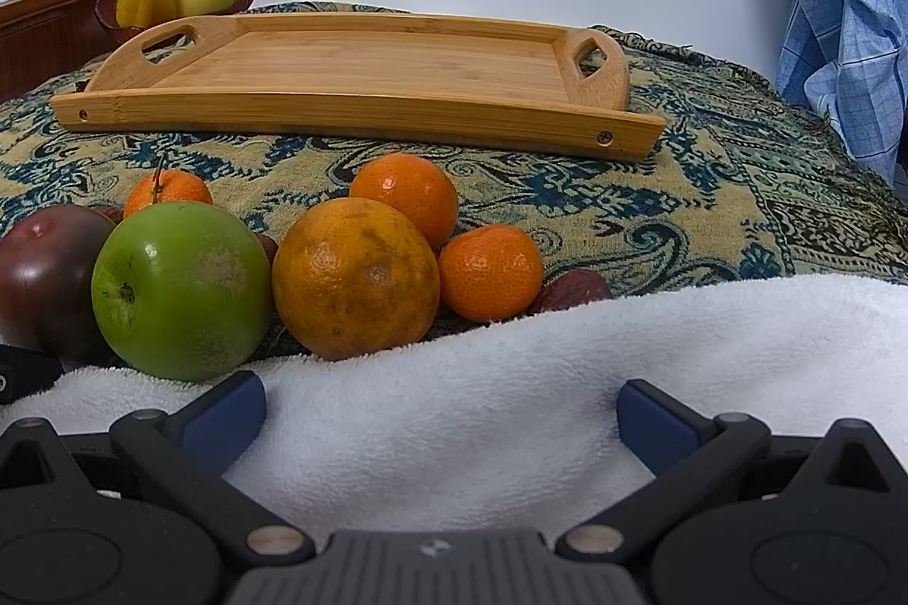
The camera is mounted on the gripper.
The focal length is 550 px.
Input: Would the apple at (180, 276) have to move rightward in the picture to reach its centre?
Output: yes
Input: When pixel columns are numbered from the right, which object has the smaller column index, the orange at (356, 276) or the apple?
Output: the orange
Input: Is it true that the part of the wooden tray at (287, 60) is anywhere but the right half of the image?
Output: yes
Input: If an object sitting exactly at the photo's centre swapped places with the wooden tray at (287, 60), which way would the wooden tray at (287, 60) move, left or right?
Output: right
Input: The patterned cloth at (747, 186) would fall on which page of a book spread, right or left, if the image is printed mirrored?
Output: left
